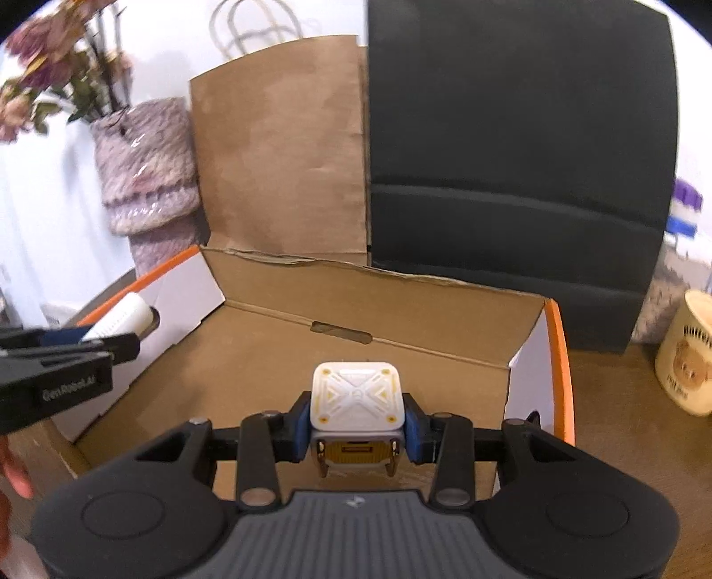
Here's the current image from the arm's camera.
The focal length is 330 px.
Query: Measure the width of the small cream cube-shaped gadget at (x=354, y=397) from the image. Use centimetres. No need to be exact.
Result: I'd estimate 4 cm.
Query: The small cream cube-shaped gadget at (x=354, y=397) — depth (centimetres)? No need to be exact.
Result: 13 cm or so.
